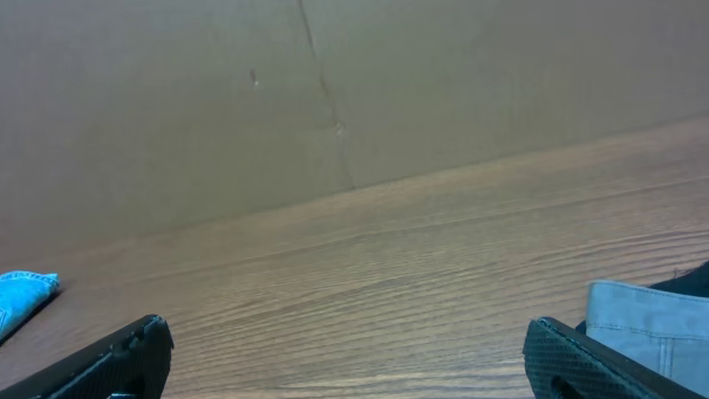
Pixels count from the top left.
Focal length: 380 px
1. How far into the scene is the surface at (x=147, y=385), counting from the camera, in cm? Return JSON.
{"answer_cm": 8.4}
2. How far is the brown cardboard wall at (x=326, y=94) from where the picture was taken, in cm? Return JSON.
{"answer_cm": 57.8}
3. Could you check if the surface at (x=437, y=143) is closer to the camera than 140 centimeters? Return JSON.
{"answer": true}
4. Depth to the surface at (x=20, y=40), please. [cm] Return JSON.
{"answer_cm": 56.4}
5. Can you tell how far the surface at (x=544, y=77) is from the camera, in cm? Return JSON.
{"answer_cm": 54.6}
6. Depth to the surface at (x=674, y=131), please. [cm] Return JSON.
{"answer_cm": 52.4}
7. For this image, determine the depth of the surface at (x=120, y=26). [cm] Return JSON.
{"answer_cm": 54.7}
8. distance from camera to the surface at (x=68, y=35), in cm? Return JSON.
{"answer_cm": 55.7}
